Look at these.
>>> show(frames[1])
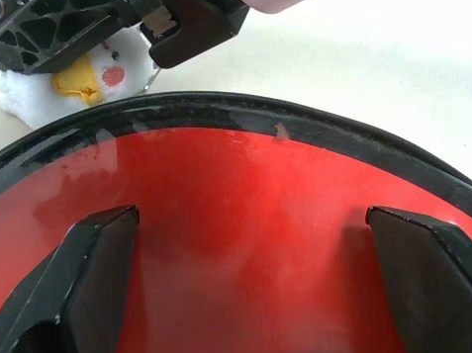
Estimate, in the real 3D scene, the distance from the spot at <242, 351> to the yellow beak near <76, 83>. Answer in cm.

11.0 centimeters

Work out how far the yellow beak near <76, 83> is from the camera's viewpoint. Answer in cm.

14.3 centimeters

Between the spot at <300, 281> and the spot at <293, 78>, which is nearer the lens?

the spot at <300, 281>

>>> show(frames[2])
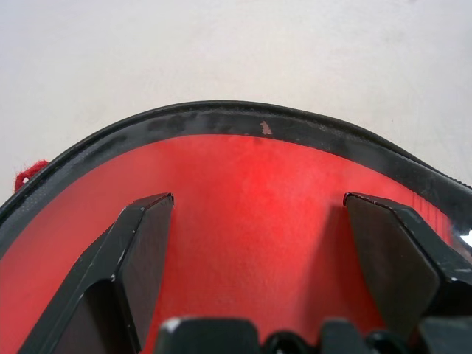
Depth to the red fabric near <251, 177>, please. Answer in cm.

11.4 centimeters

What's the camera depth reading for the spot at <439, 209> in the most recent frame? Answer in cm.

10.2 centimeters

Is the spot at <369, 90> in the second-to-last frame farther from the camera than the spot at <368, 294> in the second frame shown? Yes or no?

yes

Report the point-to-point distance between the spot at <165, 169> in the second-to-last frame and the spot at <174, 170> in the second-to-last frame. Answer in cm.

0.3 centimeters

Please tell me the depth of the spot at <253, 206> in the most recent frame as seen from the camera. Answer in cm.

10.7 centimeters

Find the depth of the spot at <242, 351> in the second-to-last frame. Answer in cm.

9.1 centimeters

